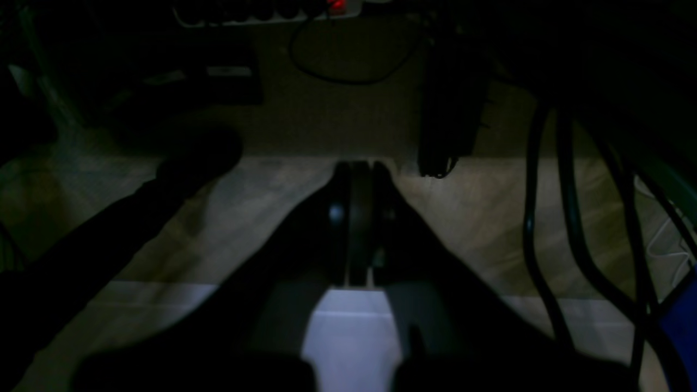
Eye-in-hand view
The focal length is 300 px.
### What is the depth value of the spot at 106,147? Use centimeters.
That's 72 cm.

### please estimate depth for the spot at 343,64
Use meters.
Maybe 0.57 m.

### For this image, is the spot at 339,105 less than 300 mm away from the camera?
no

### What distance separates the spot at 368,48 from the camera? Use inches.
The spot at 368,48 sits about 22 in away.

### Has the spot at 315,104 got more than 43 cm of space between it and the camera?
yes

